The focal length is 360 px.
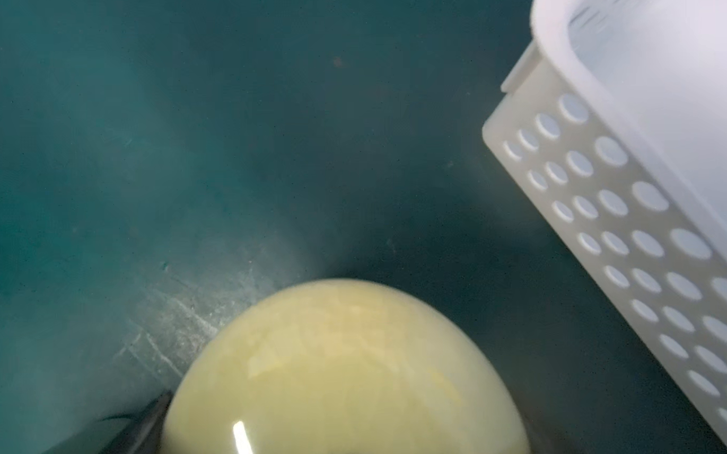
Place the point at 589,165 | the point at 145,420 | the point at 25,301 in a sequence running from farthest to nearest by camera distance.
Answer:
the point at 25,301 > the point at 589,165 > the point at 145,420

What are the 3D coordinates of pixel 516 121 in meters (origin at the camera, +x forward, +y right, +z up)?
(0.144, 0.058, 0.038)

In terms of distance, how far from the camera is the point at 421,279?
0.170 metres

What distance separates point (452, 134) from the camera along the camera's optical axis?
6.95 inches

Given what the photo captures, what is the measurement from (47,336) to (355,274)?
0.158m

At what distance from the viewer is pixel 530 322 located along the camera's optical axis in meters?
0.170

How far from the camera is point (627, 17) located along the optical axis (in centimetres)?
17.7

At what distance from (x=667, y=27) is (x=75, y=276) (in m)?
0.306

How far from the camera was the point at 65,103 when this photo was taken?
0.173 m

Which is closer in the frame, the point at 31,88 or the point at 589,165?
the point at 589,165

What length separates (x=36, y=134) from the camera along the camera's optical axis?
0.562 feet

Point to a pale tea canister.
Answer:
[339, 372]

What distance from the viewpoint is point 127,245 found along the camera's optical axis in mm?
168

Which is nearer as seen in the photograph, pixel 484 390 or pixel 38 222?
pixel 484 390

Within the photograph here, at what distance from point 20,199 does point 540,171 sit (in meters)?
0.251

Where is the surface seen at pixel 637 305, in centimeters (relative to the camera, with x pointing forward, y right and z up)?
(15.5, 10.7, -2.9)

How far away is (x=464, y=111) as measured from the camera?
0.178 meters

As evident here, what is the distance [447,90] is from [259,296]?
0.427 ft
